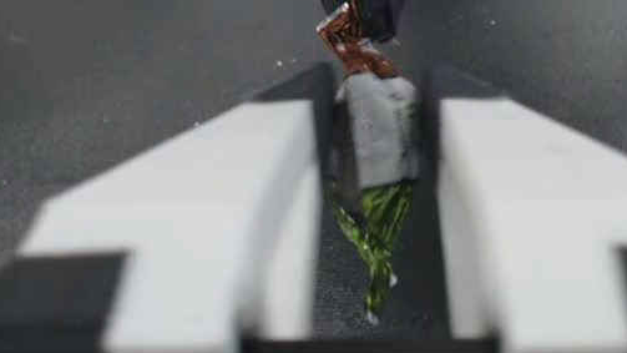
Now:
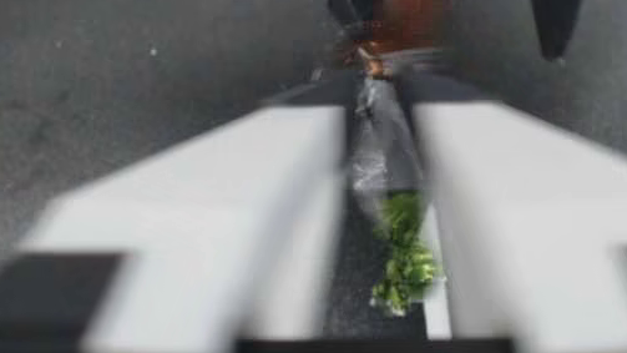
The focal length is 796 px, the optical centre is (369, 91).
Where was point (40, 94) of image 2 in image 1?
[88, 167]
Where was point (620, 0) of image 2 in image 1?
out of view
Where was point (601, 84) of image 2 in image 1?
out of view
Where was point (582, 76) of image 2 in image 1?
[620, 138]
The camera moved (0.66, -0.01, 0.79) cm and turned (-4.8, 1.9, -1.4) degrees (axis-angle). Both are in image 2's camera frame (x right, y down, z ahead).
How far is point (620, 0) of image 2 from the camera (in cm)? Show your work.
Same point in image 1: out of view, so can't triangulate
Depth by eye ≈ 39.8 cm
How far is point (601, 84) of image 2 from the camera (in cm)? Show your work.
Same point in image 1: out of view, so can't triangulate
Depth by eye ≈ 37.1 cm
